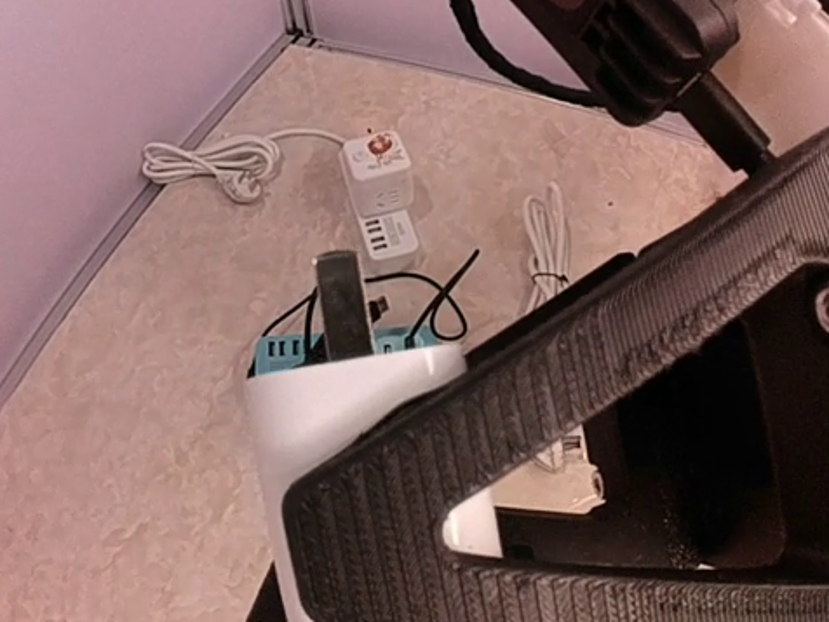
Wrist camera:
(1) Can the hand, opened 0.05 m, get around the white cube charger at (377, 162)?
Solution: No
